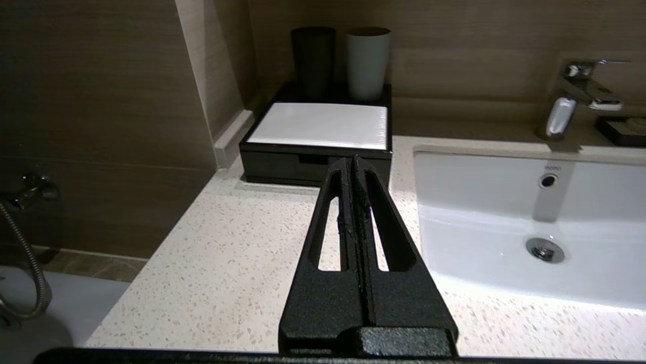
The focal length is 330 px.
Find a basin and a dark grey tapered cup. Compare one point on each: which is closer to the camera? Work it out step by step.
Basin: at (505, 206), depth ≈ 61.0 cm
Dark grey tapered cup: at (369, 39), depth ≈ 50.9 cm
Compare the depths: 50.9 < 61.0
Answer: dark grey tapered cup
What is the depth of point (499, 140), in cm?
57.8
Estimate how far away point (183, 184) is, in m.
0.571
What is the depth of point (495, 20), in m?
0.545
